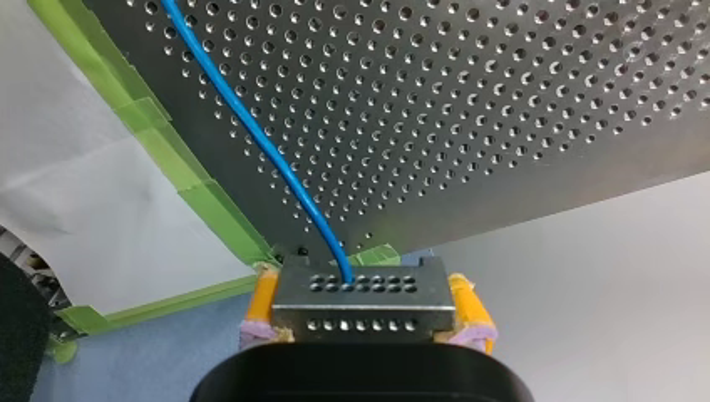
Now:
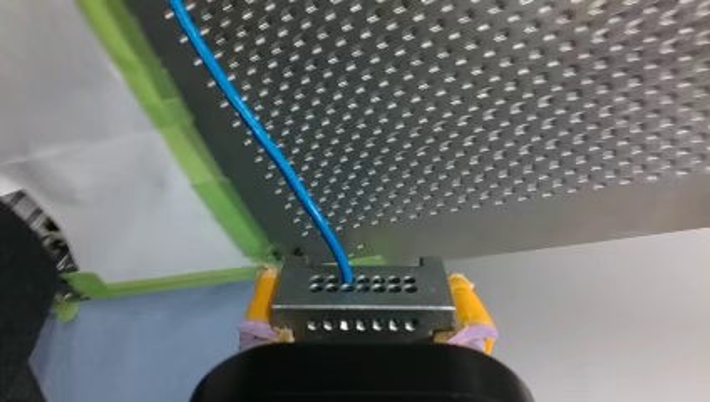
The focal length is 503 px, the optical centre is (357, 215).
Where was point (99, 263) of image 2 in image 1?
[93, 295]
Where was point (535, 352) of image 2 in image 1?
[562, 330]
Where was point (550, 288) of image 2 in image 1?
[570, 259]
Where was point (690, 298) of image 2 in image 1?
out of view
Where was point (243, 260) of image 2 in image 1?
[244, 269]
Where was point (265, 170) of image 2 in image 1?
[257, 163]
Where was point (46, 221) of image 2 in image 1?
[32, 258]
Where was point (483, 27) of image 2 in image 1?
out of view
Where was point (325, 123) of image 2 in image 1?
[313, 101]
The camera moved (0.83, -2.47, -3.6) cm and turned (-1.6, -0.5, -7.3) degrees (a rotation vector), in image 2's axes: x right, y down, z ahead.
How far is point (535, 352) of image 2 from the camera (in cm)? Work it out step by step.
Same point in image 1: (562, 330)
Lens distortion: small
Corrected for the turn = (562, 330) rotated by (1.6, 0.5, 7.3) degrees = (550, 341)
Parallax in x = 550 - 535 = 15 px
Pixels from centre = 550 - 357 = 193 px
Depth = (focal length · move right - pixels from centre · move ahead) / parallax = (503 · 0.83 - 193 · (-3.6)) / 15 = (417.49 - (-694.8)) / 15 = 1112.29 / 15 = 74.2 cm
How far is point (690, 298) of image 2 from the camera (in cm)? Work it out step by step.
Same point in image 1: out of view, so can't triangulate
Depth ≈ 56.3 cm
